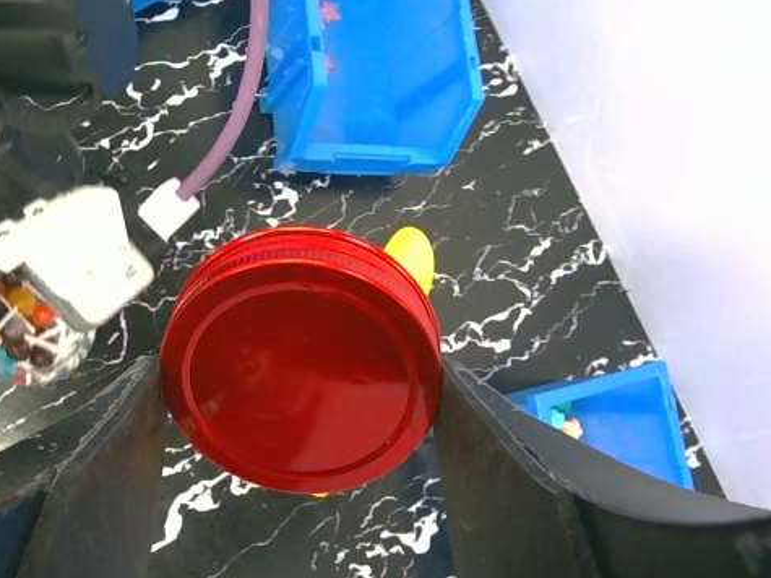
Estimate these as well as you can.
breadth of the red lid at column 301, row 353:
60 mm
the blue bin at column 625, row 409 z-depth:
574 mm
